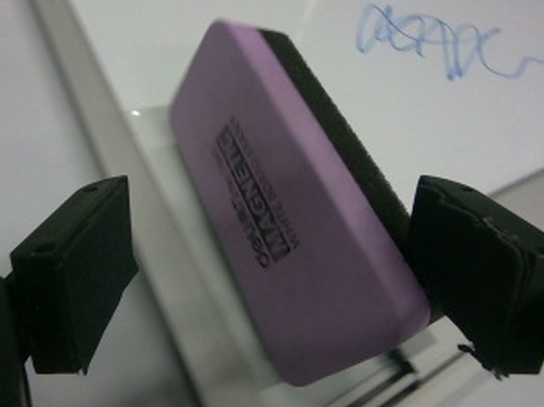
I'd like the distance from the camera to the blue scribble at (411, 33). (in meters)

0.267 metres

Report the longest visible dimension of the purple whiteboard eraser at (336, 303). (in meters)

0.109 metres

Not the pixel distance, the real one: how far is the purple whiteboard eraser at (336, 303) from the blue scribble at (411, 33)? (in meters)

0.229 metres

